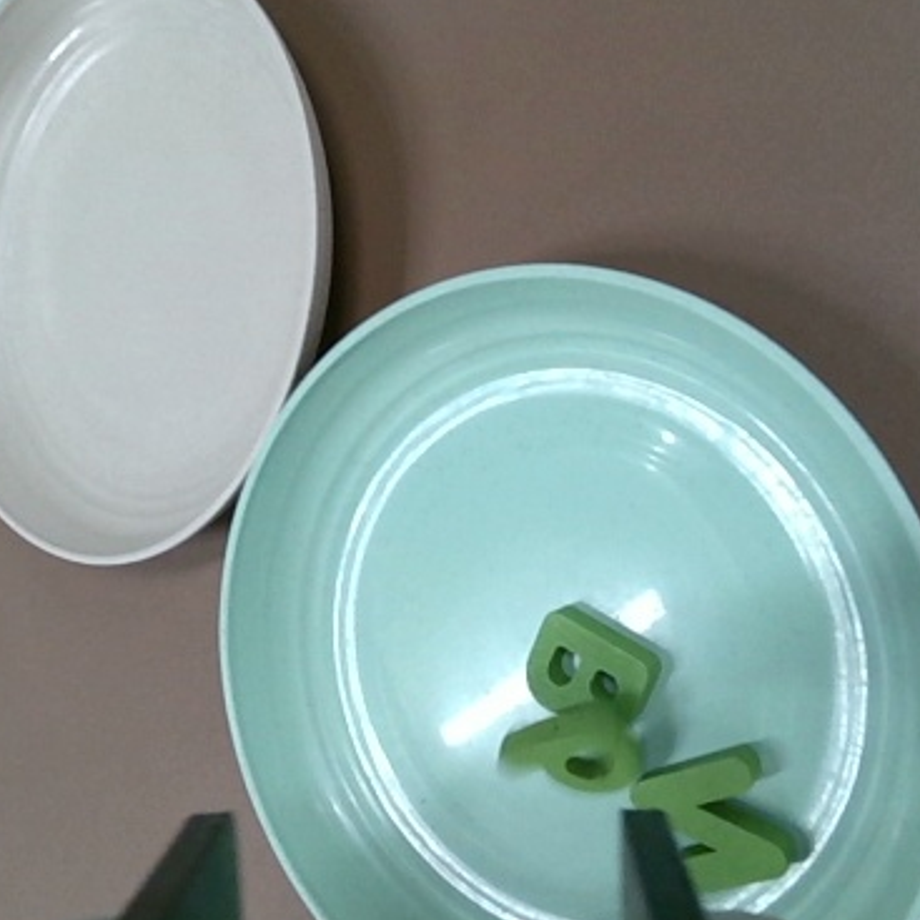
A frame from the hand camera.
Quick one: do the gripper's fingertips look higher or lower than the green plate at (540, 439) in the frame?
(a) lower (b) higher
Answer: a
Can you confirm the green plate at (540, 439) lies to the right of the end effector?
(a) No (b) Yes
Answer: b
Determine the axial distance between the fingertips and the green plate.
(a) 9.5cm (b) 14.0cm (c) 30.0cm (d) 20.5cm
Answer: a
